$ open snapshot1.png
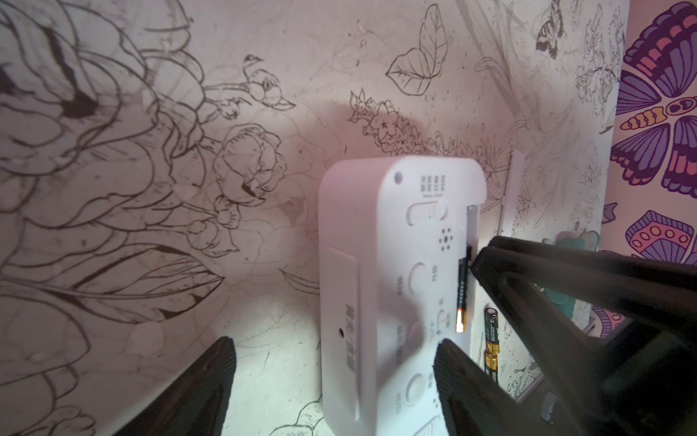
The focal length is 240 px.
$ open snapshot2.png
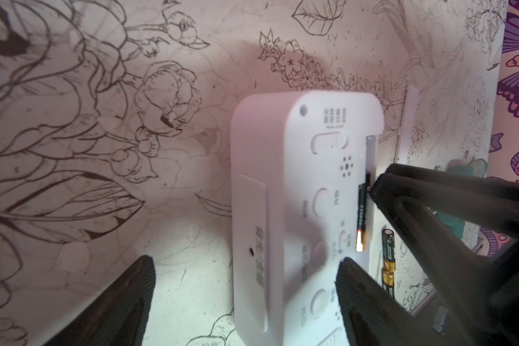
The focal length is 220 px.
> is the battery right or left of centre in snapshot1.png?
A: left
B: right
B
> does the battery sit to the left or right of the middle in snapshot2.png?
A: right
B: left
A
